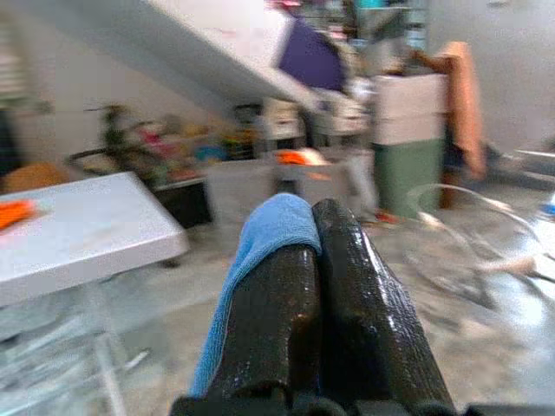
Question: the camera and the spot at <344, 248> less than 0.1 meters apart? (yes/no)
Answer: Yes

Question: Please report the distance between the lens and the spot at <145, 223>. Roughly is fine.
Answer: The depth is 68 centimeters.

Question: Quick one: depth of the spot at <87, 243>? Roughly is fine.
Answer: Around 61 centimeters.

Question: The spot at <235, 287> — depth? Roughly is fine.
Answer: It's roughly 7 centimeters from the lens.

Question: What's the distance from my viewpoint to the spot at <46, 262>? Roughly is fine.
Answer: Roughly 55 centimeters from the viewpoint.

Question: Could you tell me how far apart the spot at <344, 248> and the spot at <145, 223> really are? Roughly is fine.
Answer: They're about 67 centimeters apart.

